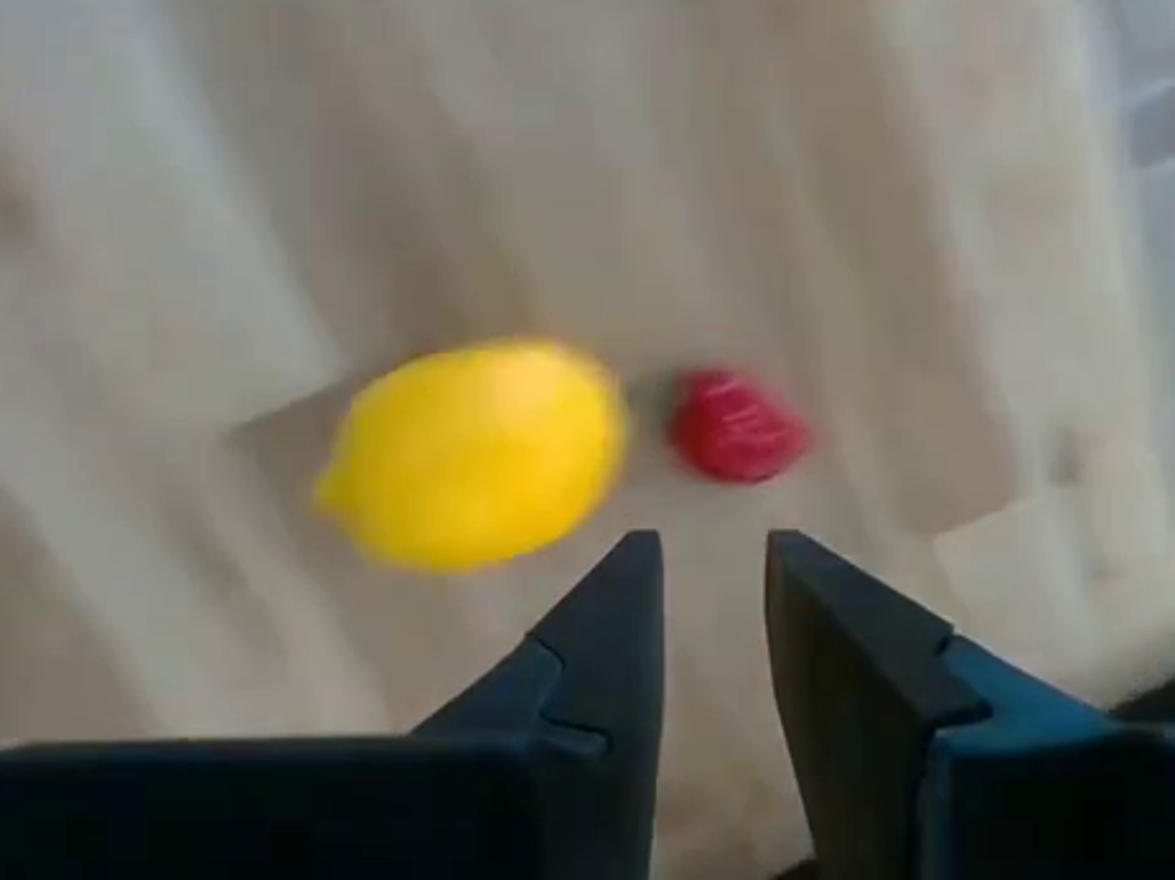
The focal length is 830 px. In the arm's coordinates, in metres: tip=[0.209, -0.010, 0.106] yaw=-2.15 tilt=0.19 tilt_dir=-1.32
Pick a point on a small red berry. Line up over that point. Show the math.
Small red berry: at (741, 436)
Spot straight below the gripper: (631, 395)
Error right in the picture ≈ 0.027 m
Error up in the picture ≈ -0.008 m
Picture right, in the arm's axes = (cos(yaw), sin(yaw)) = (cos(-2.15), sin(-2.15)) = (-0.547, -0.837)
Picture up, in the arm's axes = (-sin(yaw), cos(yaw)) = (0.837, -0.547)
Move = error right × picture right + error up × picture up = 0.027 × (-0.547, -0.837) + (-0.008) × (0.837, -0.547) = (-0.021, -0.018) m
Target = tip + move = (0.209, -0.010) + (-0.021, -0.018) = (0.188, -0.028) m
Distance to move = √((-0.021)² + (-0.018)²) = 0.028 m
Lined up already (within 0.02 m)? 0.028 ≥ 0.02, so no
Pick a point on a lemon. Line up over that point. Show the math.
Lemon: at (479, 438)
Spot straight below the gripper: (631, 395)
Error right in the picture ≈ -0.038 m
Error up in the picture ≈ 0.000 m
Picture right, in the arm's axes = (cos(yaw), sin(yaw)) = (cos(-2.15), sin(-2.15)) = (-0.547, -0.837)
Picture up, in the arm's axes = (-sin(yaw), cos(yaw)) = (0.837, -0.547)
Move = error right × picture right + error up × picture up = -0.038 × (-0.547, -0.837) + 0.000 × (0.837, -0.547) = (0.021, 0.032) m
Target = tip + move = (0.209, -0.010) + (0.021, 0.032) = (0.230, 0.022) m
Distance to move = √(0.021² + 0.032²) = 0.038 m
Lined up already (within 0.02 m)? 0.038 ≥ 0.02, so no
